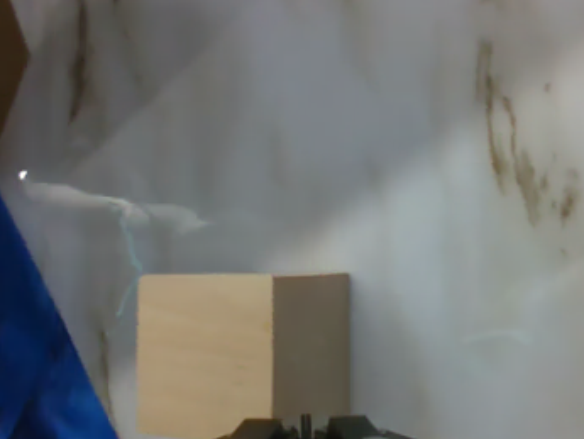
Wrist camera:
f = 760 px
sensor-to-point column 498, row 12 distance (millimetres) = 286
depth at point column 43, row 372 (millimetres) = 382
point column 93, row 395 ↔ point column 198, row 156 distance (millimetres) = 128
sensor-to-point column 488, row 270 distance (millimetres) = 281
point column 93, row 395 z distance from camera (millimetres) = 377
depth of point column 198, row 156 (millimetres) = 355
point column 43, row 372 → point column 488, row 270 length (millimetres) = 227
